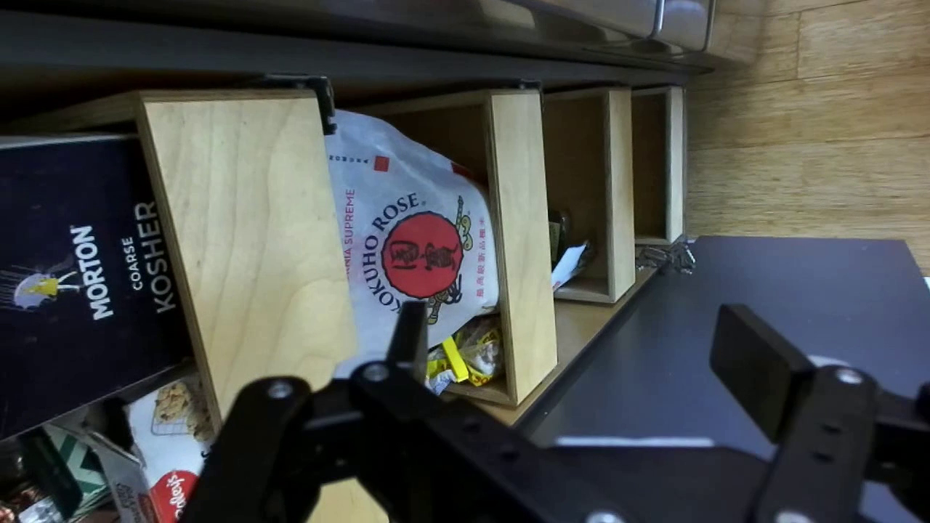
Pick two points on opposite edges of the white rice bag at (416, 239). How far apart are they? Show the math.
Real size ~ 20.1 cm
Edge pixels: (399, 132), (434, 344)
Apparent size = sqrt((434 - 399)**2 + (344 - 132)**2) = 215 px
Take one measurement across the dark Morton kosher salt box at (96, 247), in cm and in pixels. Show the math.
Real size ~ 13.1 cm
Edge pixels: (96, 137), (96, 399)
Apparent size = 399 - 137 = 262 px
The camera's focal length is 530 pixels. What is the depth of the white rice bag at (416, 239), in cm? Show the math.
Distance from the camera = focal length * real size / apparent size = 530 * 20.1 / 215 = 49.5 cm
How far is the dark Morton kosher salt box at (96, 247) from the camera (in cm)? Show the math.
Distance from the camera = focal length * real size / apparent size = 530 * 13.1 / 262 = 26.5 cm
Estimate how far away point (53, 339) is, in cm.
25.3
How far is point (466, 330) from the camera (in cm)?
58.3
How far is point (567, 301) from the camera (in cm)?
88.1
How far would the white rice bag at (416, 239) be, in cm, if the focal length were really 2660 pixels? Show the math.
Distance from the camera = focal length * real size / apparent size = 2660 * 20.1 / 215 = 248.7 cm
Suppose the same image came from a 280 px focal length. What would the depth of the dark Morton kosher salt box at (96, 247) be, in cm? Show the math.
Distance from the camera = focal length * real size / apparent size = 280 * 13.1 / 262 = 14.0 cm
